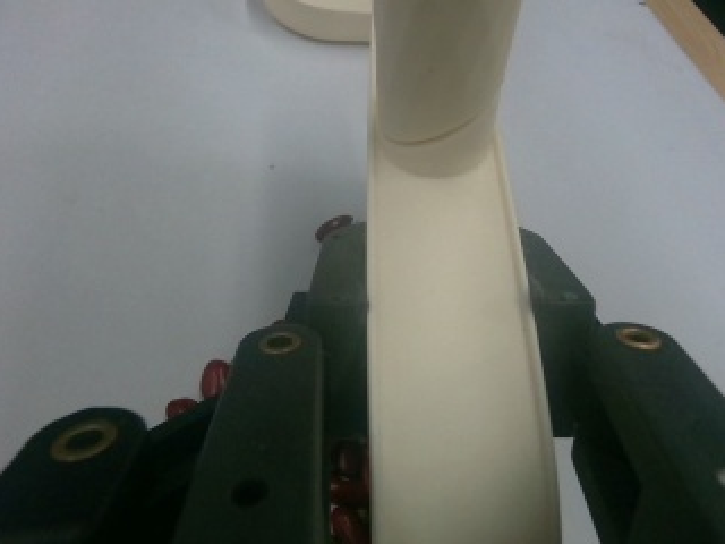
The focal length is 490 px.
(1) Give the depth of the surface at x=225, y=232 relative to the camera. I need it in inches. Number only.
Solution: 7
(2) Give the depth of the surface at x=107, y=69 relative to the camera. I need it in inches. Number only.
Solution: 8
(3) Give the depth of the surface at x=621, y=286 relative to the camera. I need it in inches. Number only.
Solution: 8
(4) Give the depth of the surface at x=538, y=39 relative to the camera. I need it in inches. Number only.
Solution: 12
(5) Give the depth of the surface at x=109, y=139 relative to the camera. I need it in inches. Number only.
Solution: 8
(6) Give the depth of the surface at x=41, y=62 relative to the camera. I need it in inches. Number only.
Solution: 8
